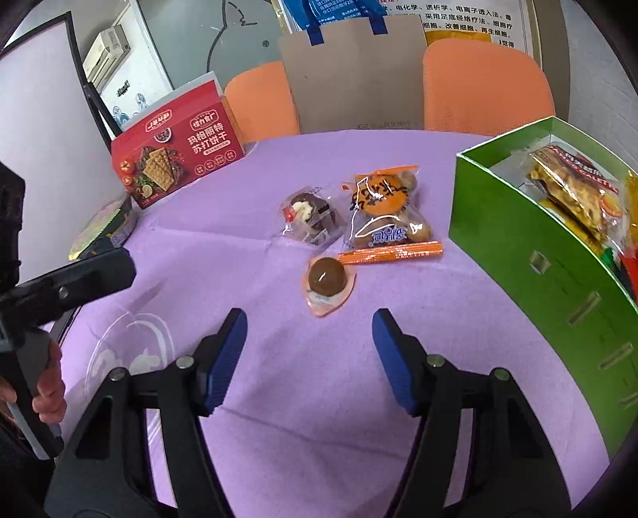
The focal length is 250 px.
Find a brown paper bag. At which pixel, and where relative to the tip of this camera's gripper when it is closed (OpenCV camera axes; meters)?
(355, 76), offset (0.124, -0.495, 0.385)

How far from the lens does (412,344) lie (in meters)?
0.08

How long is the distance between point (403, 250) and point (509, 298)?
0.259ft

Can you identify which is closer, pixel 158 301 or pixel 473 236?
pixel 473 236

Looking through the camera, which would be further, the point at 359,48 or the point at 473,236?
the point at 359,48

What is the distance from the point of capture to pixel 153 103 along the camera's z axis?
0.33 meters

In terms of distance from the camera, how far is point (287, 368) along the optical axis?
127 mm

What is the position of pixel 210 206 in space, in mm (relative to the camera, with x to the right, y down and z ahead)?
(-121, -56, 286)

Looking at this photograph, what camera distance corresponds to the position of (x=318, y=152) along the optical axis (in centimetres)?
30.1

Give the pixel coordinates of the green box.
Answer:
(538, 255)

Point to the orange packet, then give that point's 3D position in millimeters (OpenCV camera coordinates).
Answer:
[387,215], at (51, -23, 151)

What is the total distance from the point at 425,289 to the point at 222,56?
1.25 meters

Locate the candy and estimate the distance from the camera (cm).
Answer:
[327,277], 14.9 cm

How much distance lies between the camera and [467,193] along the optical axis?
11.7 cm

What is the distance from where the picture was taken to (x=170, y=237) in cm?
26.5

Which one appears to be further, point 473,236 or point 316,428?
point 473,236

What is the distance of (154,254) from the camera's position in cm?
25.1

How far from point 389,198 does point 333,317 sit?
0.08m

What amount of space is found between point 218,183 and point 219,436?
311 millimetres

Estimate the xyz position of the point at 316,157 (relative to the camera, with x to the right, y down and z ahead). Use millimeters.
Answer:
(10, -118, 293)

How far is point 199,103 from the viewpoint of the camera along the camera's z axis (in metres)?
0.30

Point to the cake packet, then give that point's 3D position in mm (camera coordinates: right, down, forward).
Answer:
(309, 217), at (1, -23, 170)
